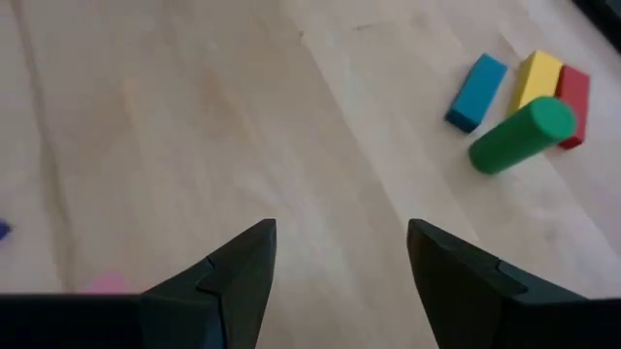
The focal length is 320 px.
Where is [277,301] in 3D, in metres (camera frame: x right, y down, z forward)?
(-0.022, 0.072, 0.181)

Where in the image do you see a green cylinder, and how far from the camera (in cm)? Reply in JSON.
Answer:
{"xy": [522, 136], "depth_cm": 19.5}

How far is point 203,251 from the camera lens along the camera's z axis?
0.185m

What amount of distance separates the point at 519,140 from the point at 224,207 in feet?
0.624

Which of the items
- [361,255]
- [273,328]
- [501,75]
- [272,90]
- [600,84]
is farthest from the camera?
[600,84]

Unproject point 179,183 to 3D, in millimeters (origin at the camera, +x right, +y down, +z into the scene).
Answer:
(-85, 5, 198)

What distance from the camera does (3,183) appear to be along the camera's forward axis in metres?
0.182

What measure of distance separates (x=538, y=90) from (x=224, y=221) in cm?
26.5

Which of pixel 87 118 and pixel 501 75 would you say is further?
pixel 501 75

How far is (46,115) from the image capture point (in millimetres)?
201

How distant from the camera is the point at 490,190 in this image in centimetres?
23.0

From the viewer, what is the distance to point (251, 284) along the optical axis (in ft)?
0.253

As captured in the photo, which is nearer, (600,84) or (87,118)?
(87,118)

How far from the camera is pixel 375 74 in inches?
10.02

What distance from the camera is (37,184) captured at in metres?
0.185

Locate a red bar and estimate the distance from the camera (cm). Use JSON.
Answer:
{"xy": [574, 92], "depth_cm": 26.1}

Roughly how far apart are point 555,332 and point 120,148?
0.225 metres

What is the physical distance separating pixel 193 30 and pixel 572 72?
1.047 ft

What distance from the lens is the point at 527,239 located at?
22.0cm
